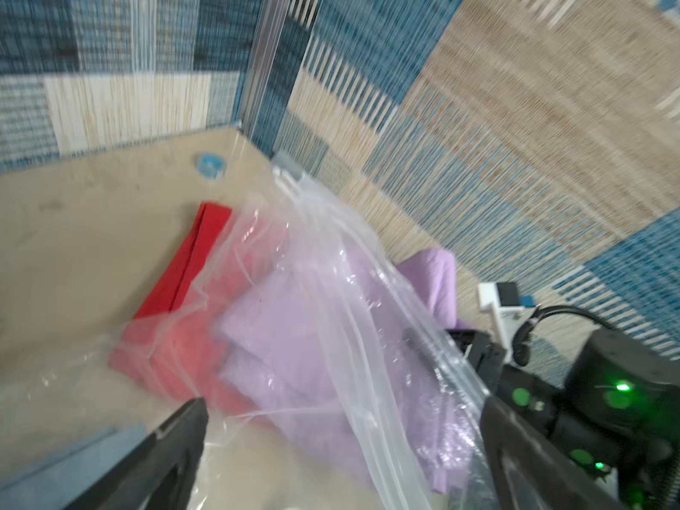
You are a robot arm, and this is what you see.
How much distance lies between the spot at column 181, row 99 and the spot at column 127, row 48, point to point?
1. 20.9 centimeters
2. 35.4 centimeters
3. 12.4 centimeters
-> 3. 12.4 centimeters
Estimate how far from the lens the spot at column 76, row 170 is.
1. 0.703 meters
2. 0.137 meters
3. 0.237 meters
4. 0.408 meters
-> 4. 0.408 meters
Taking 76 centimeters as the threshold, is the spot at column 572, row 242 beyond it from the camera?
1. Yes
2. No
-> 2. No
